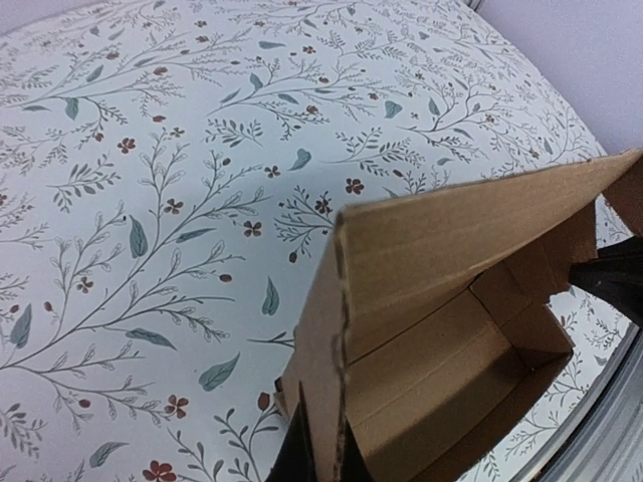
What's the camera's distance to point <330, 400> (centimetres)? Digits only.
6.5
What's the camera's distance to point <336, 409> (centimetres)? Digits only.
6.1
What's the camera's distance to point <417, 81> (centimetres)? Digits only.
38.3
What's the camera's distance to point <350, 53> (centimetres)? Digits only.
37.9
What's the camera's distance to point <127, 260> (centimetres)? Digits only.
21.2
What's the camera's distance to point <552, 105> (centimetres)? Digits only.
47.1
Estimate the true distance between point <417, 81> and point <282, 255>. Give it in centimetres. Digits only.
29.0
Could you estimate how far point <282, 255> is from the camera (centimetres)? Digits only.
24.0
